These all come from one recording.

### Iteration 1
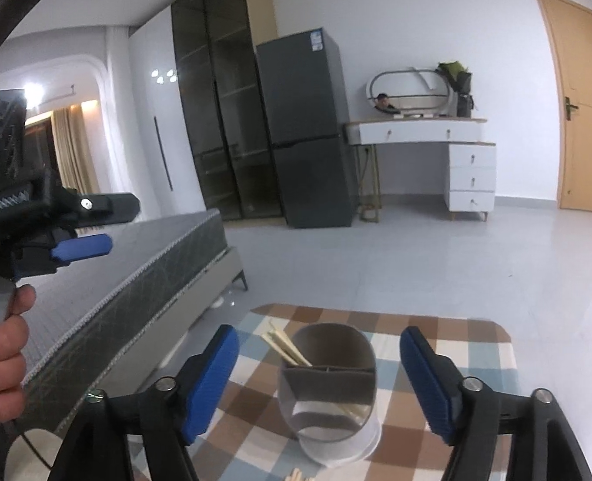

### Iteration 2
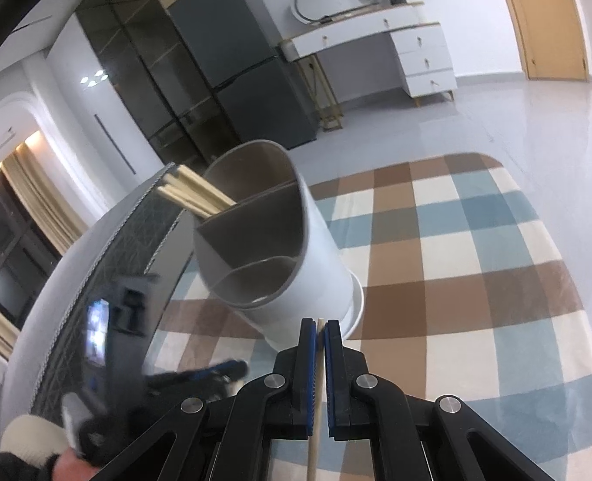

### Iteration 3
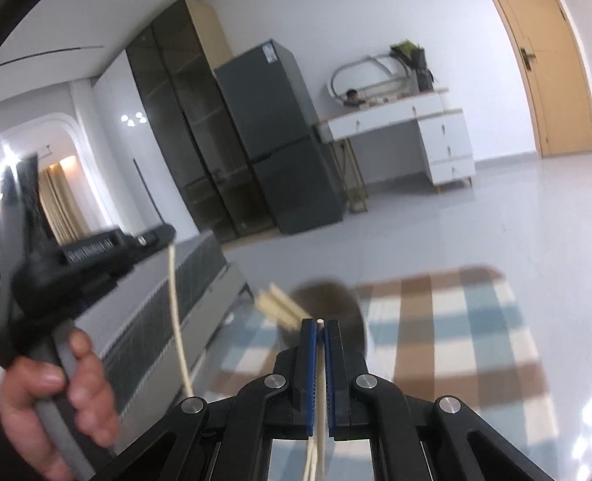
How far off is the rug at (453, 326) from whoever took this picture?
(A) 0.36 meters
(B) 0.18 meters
A
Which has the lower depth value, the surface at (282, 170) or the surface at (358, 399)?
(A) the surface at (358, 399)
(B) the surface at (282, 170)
A
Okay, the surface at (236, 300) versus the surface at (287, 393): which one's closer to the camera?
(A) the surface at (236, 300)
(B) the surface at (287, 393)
B
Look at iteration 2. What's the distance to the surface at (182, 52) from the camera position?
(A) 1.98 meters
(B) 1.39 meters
B
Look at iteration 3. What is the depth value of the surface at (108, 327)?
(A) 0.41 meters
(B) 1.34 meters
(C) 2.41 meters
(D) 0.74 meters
D
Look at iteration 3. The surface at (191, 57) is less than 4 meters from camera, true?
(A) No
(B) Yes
B
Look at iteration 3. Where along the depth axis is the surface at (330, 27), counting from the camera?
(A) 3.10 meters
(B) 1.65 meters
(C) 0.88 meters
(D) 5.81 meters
B
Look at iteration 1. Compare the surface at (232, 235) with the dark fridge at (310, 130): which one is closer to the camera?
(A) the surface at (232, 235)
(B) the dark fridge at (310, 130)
B
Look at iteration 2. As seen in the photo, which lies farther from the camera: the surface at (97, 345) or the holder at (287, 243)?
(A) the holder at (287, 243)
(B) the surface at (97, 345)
A
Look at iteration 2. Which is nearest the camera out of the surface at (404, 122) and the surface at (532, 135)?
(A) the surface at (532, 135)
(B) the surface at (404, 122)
A
